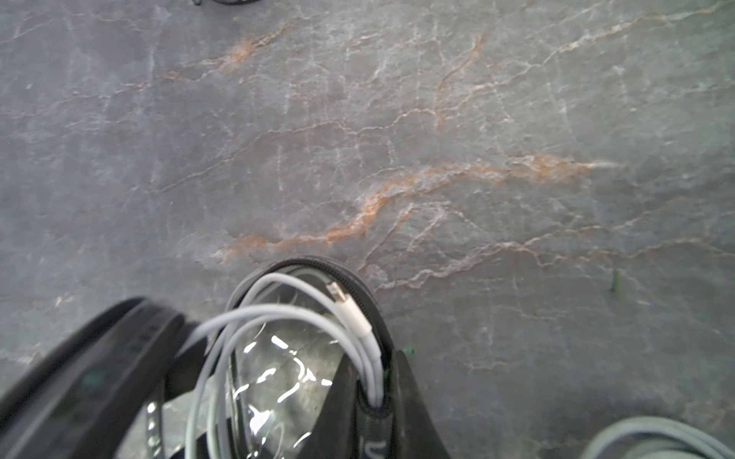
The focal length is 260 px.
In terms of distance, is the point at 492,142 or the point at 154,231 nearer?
the point at 492,142

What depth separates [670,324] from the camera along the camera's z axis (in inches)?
3.62

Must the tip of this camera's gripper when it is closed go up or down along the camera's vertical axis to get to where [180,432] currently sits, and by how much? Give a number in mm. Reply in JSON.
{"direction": "down", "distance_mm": 44}

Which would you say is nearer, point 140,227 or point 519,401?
point 519,401

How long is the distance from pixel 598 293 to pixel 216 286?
169mm

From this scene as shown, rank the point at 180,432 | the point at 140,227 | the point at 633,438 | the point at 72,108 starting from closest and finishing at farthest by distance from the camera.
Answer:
the point at 633,438 → the point at 180,432 → the point at 140,227 → the point at 72,108

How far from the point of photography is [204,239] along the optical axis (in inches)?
5.37

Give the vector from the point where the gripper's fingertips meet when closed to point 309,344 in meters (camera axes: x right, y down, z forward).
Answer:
(-0.028, 0.000, 0.021)

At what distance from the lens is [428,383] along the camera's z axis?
4.18 inches

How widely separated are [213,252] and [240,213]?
0.079ft

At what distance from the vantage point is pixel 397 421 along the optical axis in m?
0.064

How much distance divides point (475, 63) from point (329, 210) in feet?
0.300

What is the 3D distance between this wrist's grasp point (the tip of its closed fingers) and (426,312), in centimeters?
3.2

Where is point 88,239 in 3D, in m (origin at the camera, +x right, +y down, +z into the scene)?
(-0.168, 0.009, 0.153)

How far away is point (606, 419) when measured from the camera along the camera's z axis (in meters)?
0.093

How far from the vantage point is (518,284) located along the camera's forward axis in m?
0.103

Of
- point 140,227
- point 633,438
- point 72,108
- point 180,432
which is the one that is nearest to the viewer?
point 633,438

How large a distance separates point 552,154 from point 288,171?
0.119m

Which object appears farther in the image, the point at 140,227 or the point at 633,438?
the point at 140,227

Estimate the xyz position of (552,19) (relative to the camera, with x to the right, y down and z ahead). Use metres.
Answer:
(0.080, -0.082, 0.111)

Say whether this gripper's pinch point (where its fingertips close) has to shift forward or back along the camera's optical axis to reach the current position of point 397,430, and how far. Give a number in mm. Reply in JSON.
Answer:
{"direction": "back", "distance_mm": 33}

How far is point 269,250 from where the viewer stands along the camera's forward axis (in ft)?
0.419

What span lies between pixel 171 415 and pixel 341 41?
195 mm

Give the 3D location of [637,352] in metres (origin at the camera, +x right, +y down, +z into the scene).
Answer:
(0.097, 0.044, 0.093)

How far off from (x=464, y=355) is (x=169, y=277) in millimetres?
152

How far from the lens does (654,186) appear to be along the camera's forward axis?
0.097m

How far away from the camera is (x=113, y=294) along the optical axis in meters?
0.145
